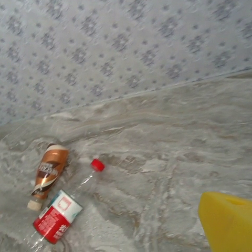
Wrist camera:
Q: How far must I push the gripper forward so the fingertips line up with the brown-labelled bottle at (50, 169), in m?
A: 0.338 m
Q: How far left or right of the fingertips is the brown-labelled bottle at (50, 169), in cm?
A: 10.9 cm to the left
